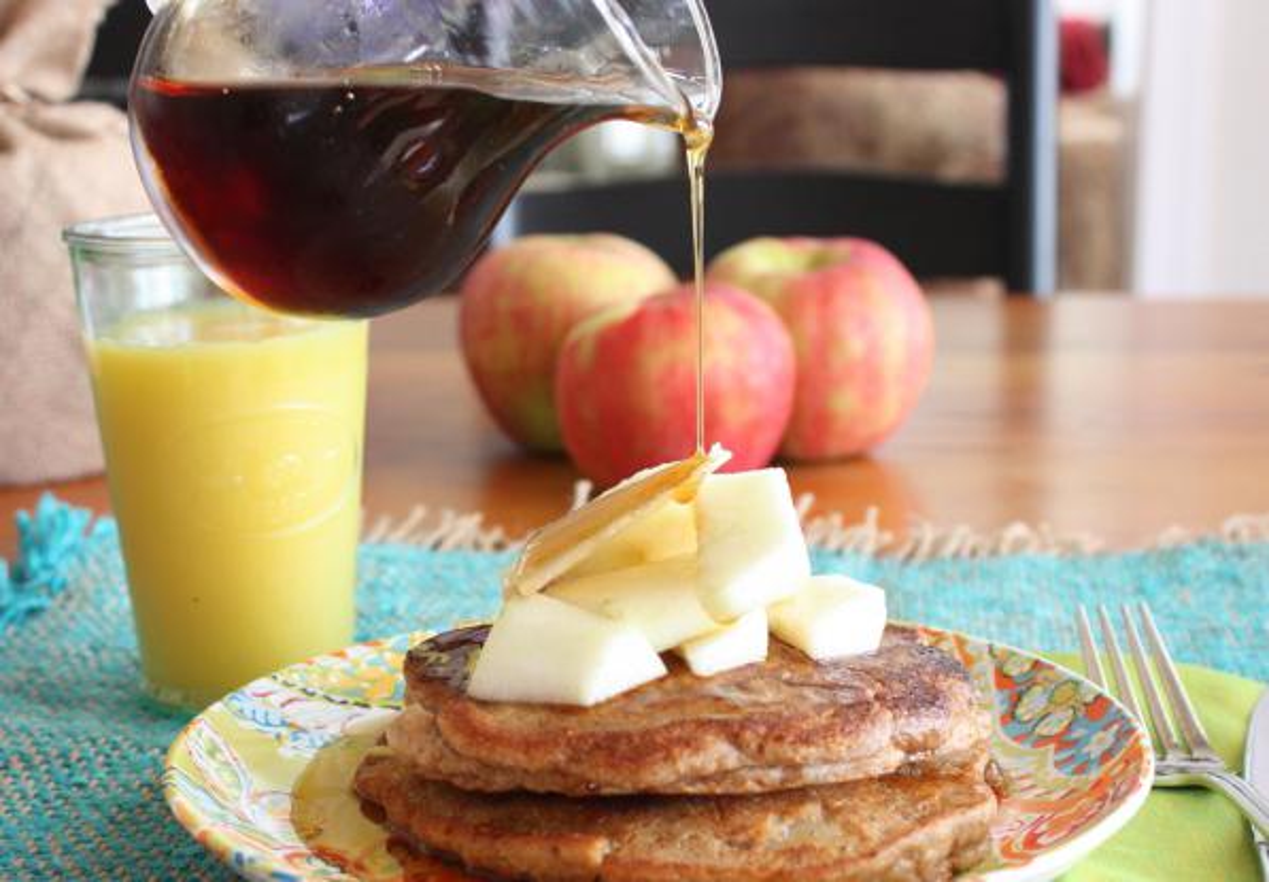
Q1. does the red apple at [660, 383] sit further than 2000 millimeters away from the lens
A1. No

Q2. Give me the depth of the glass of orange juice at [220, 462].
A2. About 670 millimeters

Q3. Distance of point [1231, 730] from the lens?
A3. About 628 millimeters

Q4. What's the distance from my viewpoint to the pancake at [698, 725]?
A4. About 525 millimeters

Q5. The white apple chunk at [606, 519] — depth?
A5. About 569 millimeters

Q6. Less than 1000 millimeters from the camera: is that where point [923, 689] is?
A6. Yes

